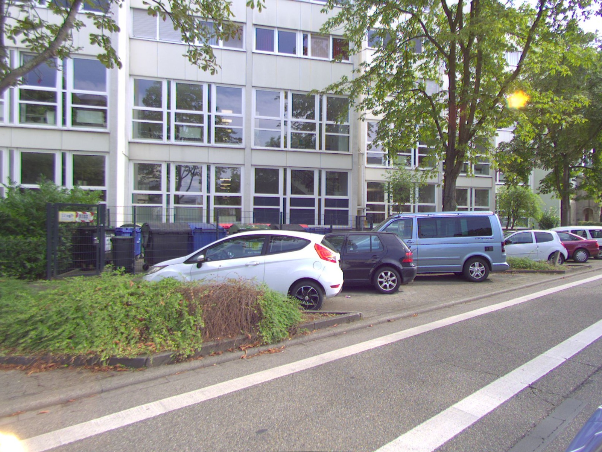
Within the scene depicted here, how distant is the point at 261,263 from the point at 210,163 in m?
12.2

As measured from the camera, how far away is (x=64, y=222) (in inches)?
432

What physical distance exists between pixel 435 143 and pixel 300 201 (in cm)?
687

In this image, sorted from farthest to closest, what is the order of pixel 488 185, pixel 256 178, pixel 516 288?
pixel 488 185 → pixel 256 178 → pixel 516 288

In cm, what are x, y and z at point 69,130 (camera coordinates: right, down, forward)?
(-915, -364, 1499)

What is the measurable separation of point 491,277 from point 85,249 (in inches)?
480

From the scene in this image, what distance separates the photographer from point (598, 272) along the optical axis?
12.3 metres

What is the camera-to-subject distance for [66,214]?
9.69 meters

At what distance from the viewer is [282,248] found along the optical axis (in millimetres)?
8096

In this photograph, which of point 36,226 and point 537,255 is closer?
point 36,226

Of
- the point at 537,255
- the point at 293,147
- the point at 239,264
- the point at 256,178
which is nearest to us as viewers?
the point at 239,264

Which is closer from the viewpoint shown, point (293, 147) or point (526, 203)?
point (293, 147)

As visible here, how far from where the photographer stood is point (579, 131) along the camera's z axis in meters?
18.1

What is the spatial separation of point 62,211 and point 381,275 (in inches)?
323

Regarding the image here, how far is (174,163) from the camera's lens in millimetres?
17480

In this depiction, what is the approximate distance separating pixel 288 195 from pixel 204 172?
413 centimetres

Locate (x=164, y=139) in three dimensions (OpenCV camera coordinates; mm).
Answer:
(-6295, -3832, 17377)

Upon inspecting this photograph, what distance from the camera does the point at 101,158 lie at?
17301 mm

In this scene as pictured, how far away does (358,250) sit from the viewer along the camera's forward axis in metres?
10.2

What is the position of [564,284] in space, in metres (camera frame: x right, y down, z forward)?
(6.93, 1.48, 9.67)

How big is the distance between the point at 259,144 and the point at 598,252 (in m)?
16.2

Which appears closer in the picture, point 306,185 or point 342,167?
point 342,167

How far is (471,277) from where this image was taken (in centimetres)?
1043
